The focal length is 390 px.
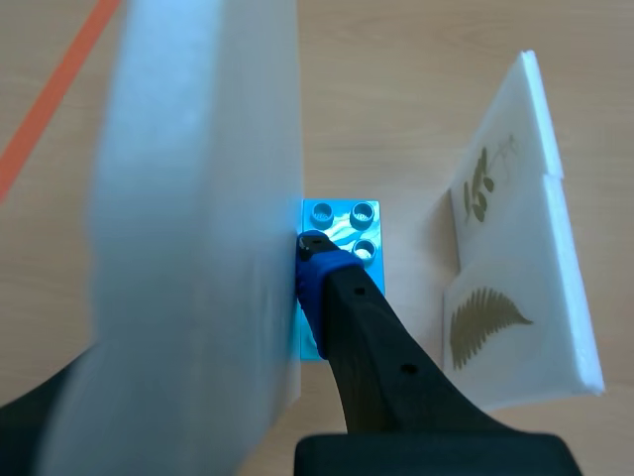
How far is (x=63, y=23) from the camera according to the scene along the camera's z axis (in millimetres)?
334

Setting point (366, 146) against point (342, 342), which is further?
point (366, 146)

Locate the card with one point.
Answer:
[198, 198]

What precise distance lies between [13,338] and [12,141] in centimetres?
15.0

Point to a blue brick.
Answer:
[343, 239]

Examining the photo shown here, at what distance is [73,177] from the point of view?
26.3 centimetres

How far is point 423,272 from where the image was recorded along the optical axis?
0.762 feet

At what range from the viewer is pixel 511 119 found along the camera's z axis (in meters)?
0.164

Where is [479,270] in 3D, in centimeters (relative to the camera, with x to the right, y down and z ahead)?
(7.1, 1.6, 17.6)

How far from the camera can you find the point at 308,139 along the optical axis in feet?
0.904

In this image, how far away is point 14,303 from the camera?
0.224m

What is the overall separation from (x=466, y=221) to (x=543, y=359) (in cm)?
11.4

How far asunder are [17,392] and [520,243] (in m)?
0.256

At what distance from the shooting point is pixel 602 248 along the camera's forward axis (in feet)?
0.779

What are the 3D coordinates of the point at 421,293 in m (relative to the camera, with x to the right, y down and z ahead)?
(0.057, 0.033, 0.227)

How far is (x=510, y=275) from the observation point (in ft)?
0.468

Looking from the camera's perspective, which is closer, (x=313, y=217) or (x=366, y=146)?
(x=313, y=217)

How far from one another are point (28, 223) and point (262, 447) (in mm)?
204

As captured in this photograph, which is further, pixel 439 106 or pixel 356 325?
pixel 439 106
